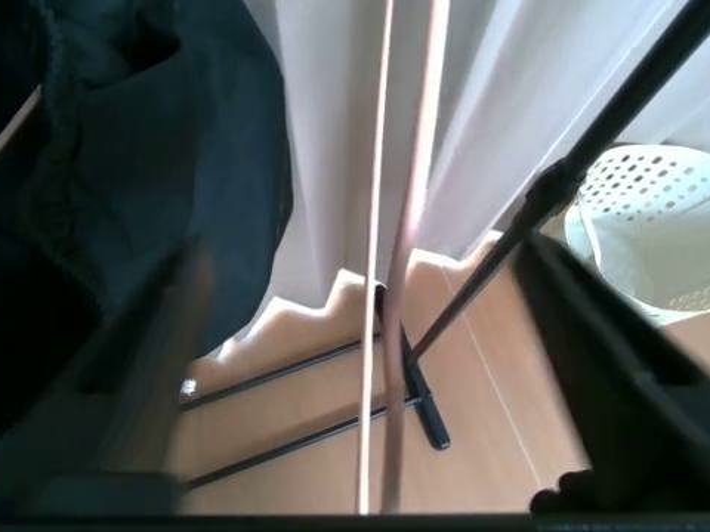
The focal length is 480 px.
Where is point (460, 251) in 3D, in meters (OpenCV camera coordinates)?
(0.261, -0.035, 1.226)

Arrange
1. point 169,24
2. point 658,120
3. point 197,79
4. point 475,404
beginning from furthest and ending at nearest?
point 475,404, point 658,120, point 197,79, point 169,24

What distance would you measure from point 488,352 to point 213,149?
3.259ft

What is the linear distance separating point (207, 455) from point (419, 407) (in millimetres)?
492

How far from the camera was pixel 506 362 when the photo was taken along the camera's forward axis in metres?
1.201

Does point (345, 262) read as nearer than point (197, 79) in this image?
No

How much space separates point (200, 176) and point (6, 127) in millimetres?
166

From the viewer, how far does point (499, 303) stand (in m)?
1.262

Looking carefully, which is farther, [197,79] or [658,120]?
[658,120]

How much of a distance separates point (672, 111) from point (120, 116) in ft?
3.493

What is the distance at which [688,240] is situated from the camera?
46.66 inches

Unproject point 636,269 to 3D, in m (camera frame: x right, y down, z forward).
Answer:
(0.725, 0.010, 1.284)

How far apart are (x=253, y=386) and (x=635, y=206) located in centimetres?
104.3

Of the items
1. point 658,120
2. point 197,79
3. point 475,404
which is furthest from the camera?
point 475,404

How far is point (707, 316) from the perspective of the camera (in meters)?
1.287

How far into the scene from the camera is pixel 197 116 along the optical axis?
32.2 cm

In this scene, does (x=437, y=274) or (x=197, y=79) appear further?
(x=437, y=274)

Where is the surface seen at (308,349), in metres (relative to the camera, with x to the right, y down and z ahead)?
(-0.116, 0.203, 1.179)

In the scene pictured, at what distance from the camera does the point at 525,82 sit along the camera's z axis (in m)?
0.709

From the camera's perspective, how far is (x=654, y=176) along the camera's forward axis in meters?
1.152

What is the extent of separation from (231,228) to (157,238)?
0.123m

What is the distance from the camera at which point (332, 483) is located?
1061mm

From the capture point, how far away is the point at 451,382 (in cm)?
117.3
